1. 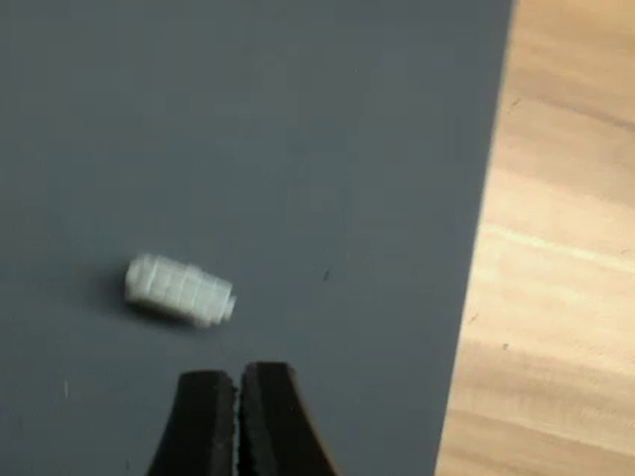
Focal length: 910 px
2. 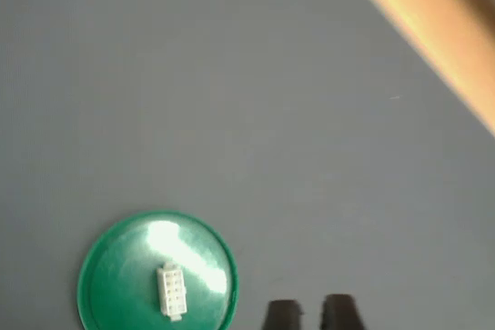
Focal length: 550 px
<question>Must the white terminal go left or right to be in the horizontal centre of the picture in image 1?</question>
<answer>Right</answer>
